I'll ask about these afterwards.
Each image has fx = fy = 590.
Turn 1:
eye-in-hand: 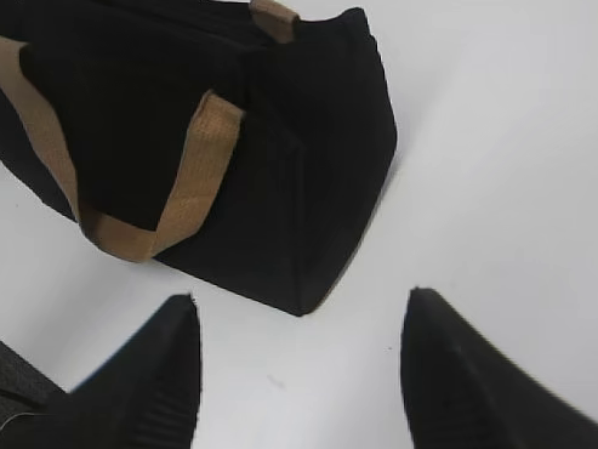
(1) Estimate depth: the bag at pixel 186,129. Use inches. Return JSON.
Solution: {"estimate_in": 12.1}
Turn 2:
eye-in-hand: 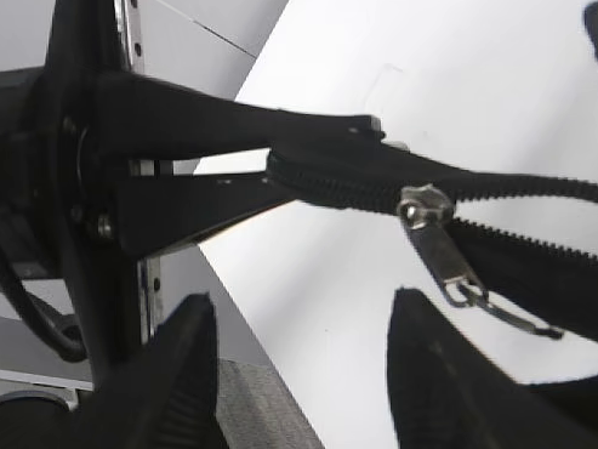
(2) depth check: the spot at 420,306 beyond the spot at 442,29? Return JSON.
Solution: {"estimate": false}
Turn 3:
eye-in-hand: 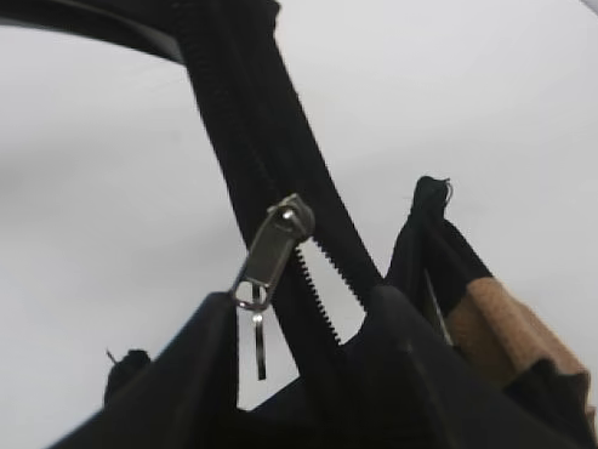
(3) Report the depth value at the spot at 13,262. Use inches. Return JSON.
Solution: {"estimate_in": 15.2}
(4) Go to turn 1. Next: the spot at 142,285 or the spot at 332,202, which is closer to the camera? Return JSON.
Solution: {"estimate": "spot at 332,202"}
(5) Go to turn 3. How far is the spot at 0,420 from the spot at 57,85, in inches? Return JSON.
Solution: {"estimate_in": 10.6}
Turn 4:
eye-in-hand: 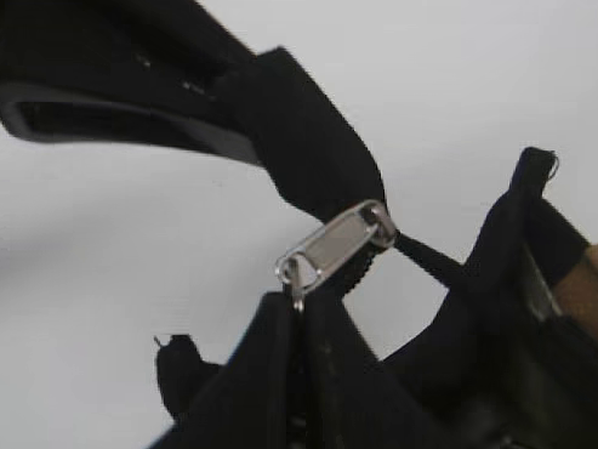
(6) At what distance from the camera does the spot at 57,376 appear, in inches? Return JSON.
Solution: {"estimate_in": 15.4}
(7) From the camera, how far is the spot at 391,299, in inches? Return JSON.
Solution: {"estimate_in": 15.0}
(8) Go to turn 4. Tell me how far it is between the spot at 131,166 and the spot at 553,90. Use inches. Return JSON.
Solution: {"estimate_in": 13.4}
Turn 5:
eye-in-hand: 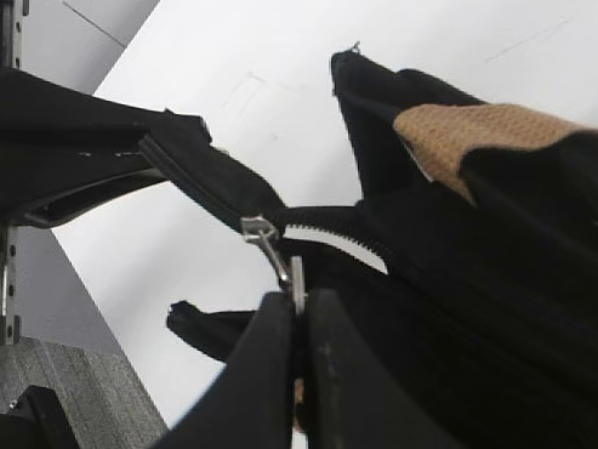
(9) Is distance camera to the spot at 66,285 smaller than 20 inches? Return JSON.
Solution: {"estimate": false}
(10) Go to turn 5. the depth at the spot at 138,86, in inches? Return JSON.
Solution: {"estimate_in": 25.7}
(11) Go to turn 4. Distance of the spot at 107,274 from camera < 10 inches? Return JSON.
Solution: {"estimate": false}
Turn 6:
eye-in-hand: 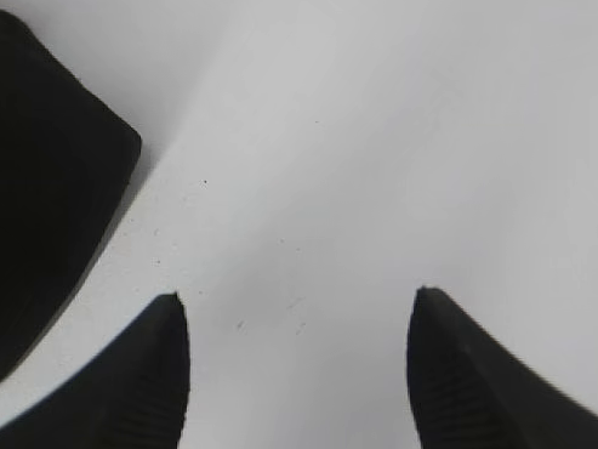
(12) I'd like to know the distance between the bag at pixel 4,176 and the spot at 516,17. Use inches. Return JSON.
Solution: {"estimate_in": 12.3}
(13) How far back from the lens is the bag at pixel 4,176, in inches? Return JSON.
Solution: {"estimate_in": 8.0}
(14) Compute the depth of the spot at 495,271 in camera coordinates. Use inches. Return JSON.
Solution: {"estimate_in": 13.6}
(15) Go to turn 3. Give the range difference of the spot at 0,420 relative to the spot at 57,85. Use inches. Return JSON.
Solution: {"estimate_in": -6.1}
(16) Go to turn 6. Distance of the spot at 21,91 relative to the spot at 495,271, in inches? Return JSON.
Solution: {"estimate_in": 10.4}
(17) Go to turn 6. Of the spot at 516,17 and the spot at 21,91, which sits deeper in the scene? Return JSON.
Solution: {"estimate": "spot at 516,17"}
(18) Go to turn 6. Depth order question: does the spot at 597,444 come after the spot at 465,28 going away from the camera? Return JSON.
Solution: {"estimate": false}
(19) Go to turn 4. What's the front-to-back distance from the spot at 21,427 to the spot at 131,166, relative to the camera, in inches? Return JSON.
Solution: {"estimate_in": 4.7}
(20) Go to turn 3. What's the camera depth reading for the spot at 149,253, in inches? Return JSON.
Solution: {"estimate_in": 15.2}
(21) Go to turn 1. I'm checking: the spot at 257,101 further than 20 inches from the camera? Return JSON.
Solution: {"estimate": false}
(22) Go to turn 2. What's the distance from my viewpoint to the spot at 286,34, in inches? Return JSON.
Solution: {"estimate_in": 25.4}
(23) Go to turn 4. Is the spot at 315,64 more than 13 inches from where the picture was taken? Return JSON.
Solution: {"estimate": true}
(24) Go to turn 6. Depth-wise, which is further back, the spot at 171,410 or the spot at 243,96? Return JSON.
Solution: {"estimate": "spot at 243,96"}
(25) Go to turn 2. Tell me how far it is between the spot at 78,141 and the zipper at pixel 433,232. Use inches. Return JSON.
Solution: {"estimate_in": 4.5}
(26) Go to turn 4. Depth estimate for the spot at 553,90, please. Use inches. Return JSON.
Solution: {"estimate_in": 17.9}
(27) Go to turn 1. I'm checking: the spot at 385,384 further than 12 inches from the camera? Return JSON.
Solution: {"estimate": true}
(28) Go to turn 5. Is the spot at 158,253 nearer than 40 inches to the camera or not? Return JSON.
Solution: {"estimate": true}
